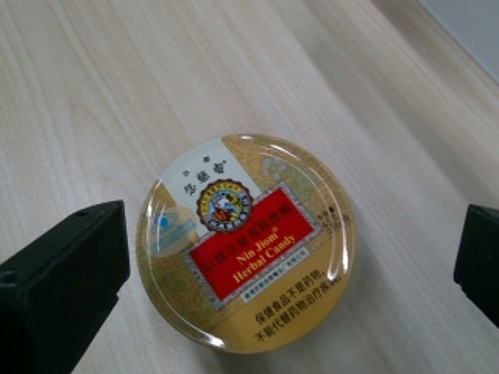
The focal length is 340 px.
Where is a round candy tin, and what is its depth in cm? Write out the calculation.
Location: (247, 222)
Endpoints: (245, 136), (245, 352)
Apparent span = 352 - 136 = 216 px
Physical span ≈ 6.8 cm
Distance from the camera = focal length × physical span / apparent span = 340 × 6.8 / 216 = 10.7 cm
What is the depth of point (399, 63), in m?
0.151
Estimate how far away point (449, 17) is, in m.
0.157
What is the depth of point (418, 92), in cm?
14.6
